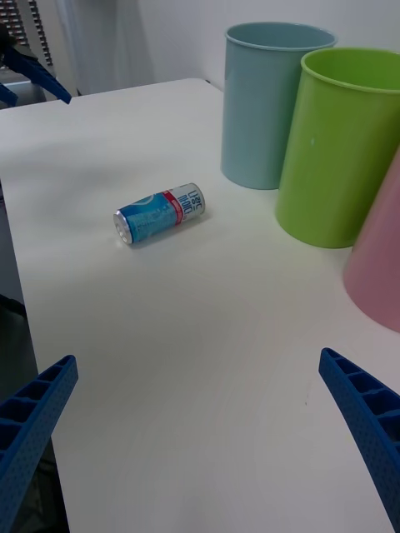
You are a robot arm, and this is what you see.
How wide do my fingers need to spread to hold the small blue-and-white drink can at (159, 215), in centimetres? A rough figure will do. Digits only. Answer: 5
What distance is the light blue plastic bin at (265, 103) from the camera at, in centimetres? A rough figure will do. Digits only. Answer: 47
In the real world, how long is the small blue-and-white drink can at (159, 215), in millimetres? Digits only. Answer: 139
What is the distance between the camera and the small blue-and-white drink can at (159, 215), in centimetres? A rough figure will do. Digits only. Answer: 47
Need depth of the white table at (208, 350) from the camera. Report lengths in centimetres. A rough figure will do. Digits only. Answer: 37
